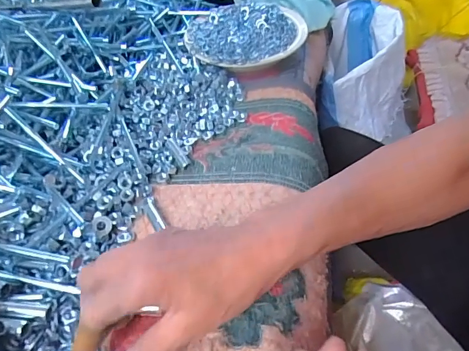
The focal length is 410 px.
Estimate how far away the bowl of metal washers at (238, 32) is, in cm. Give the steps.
Opposite edges: (183, 39), (308, 29)
Physical size ≈ 18.6 cm
Size in the image = √((308 - 183)² + (39 - 29)²) = 125 px
Distance from the camera = focal length · physical size / size in the image = 410 · 18.6 / 125 = 61.0 cm
